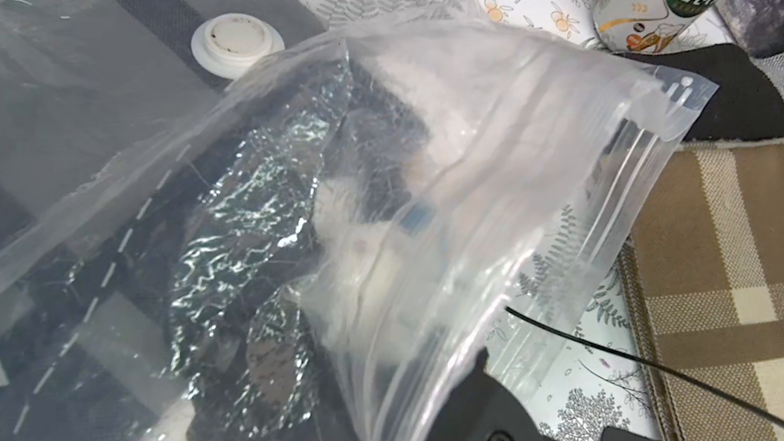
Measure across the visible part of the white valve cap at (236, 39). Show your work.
True span ≈ 5.1 cm
Edges: (200, 64), (264, 21)
Apparent span = √((264 - 200)² + (64 - 21)²) = 77 px
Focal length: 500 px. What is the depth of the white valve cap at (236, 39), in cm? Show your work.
Distance = focal length × true span / apparent span = 500 × 5.1 / 77 = 33.1 cm
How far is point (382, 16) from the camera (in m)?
0.373
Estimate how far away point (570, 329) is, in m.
0.340
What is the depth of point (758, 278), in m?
0.330
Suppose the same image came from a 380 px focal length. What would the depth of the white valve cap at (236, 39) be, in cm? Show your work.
Distance = focal length × true span / apparent span = 380 × 5.1 / 77 = 25.2 cm
